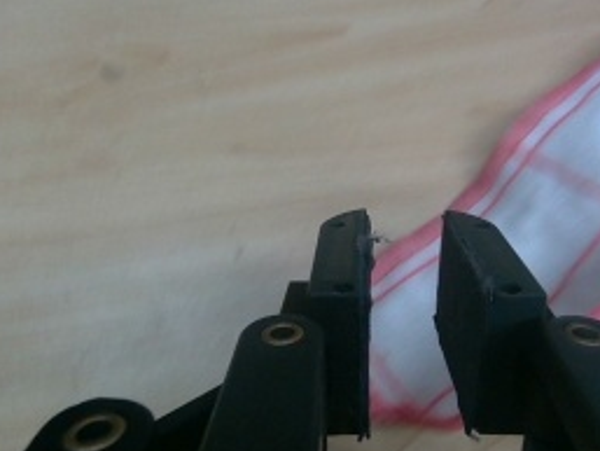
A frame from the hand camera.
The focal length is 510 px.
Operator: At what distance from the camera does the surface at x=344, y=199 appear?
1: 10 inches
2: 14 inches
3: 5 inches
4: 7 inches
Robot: 4
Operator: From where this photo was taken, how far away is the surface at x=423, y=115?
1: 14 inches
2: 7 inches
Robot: 2
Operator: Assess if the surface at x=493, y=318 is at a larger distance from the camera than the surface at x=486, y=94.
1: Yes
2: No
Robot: 2
